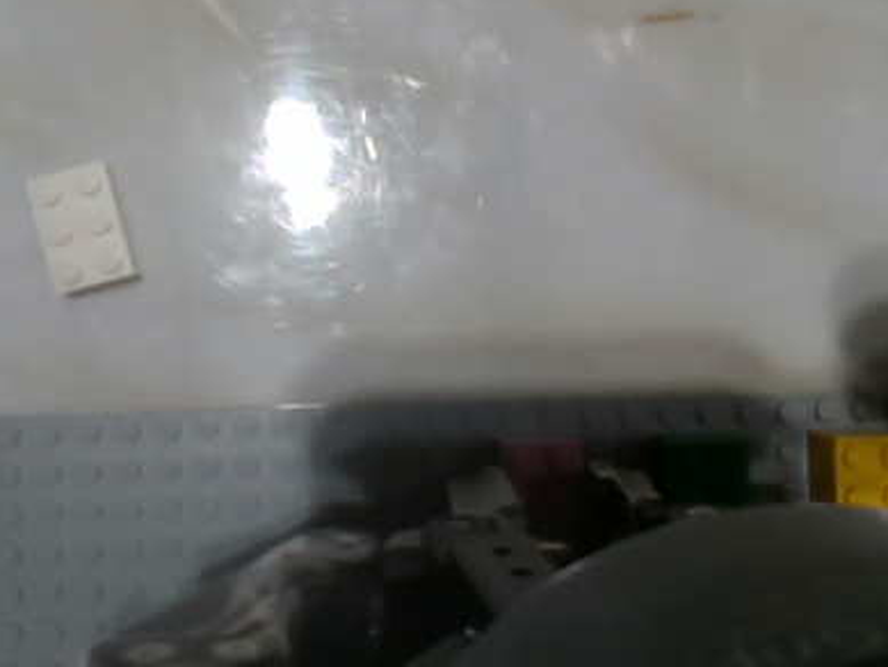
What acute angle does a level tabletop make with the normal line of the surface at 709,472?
84 degrees
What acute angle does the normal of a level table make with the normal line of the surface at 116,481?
4 degrees
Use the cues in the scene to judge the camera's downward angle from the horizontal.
83 degrees
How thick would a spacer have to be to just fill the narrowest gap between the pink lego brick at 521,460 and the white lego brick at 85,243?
8.2cm
